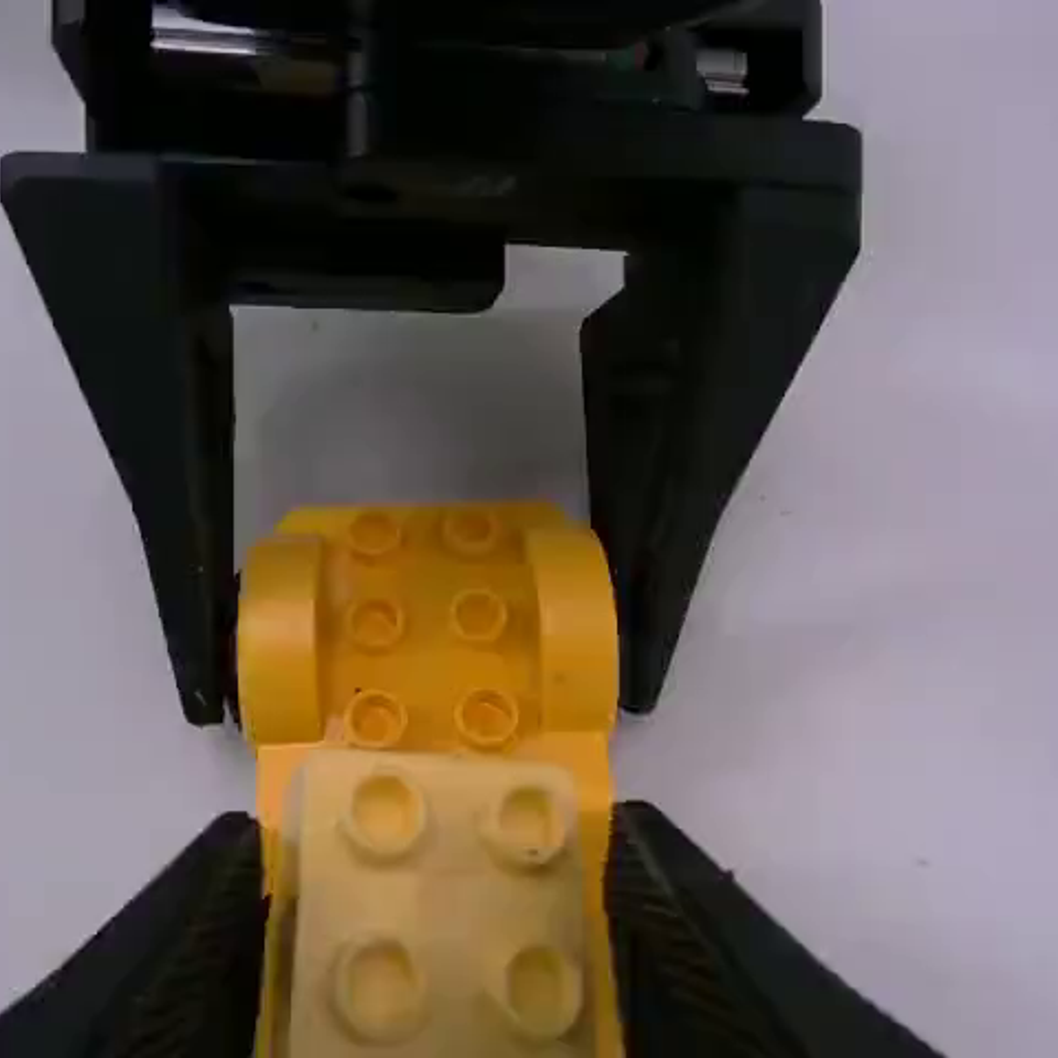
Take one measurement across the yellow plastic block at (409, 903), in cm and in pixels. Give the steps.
True span: about 3.4 cm
Opposite edges: (274, 903), (583, 903)
Apparent span = 583 - 274 = 309 px
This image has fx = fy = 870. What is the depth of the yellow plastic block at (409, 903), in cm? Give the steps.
Distance from the camera = focal length * true span / apparent span = 870 * 3.4 / 309 = 9.6 cm
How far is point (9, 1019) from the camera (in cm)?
5.6
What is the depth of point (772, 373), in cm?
11.5
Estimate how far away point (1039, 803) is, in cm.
14.4
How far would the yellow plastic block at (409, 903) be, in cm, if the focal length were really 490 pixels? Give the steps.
Distance from the camera = focal length * true span / apparent span = 490 * 3.4 / 309 = 5.4 cm
